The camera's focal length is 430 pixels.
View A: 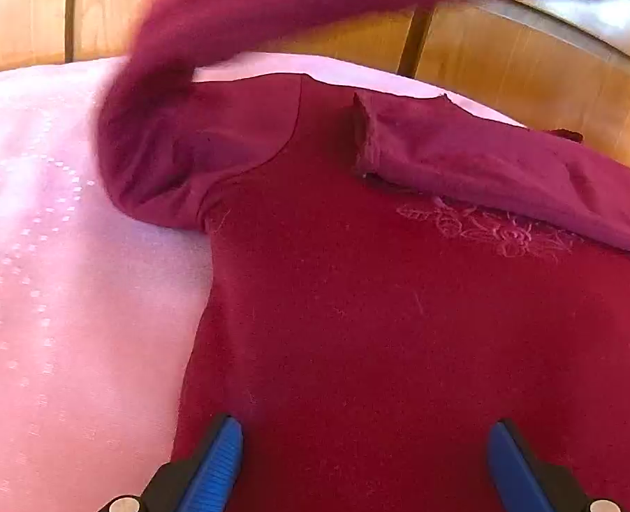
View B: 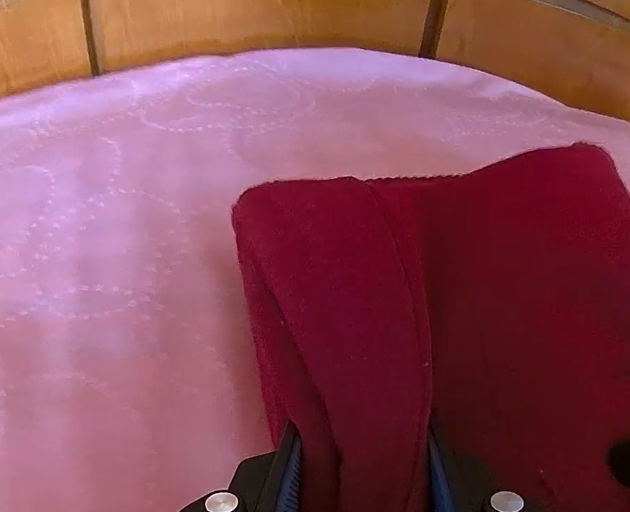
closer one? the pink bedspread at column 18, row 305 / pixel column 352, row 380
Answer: Pixel column 352, row 380 is closer to the camera.
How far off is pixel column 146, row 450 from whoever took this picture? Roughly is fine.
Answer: Looks like 14 centimeters.
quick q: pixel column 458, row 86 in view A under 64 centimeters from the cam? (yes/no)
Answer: yes
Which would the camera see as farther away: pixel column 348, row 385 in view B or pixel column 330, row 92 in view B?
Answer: Pixel column 330, row 92 in view B, I'd say.
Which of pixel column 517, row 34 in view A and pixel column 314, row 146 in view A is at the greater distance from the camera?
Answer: Pixel column 517, row 34 in view A is deeper.
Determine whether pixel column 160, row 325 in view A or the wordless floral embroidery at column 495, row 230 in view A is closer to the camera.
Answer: Going with pixel column 160, row 325 in view A.
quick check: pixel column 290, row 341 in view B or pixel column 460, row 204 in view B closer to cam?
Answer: Pixel column 290, row 341 in view B.
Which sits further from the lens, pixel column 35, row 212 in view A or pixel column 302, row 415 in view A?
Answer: I think pixel column 35, row 212 in view A.
